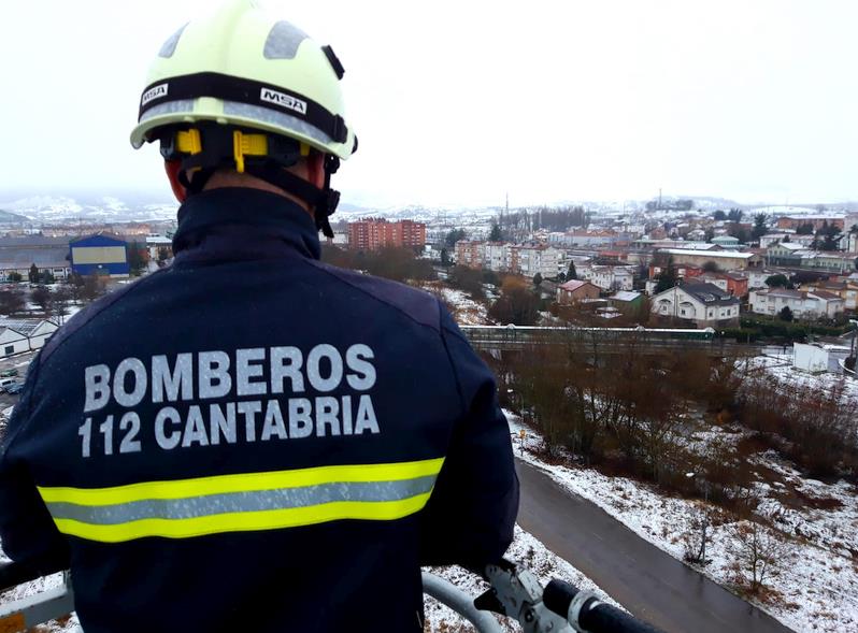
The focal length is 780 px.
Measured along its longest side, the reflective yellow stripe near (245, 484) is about 18.4 inches.
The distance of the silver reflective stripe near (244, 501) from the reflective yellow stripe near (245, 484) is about 0.8 inches.
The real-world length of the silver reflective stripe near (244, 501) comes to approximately 17.5 inches.
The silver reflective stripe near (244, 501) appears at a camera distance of 35.7 inches.
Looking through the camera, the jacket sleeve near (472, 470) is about 38.1 inches away.
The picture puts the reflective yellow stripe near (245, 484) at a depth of 35.7 inches.
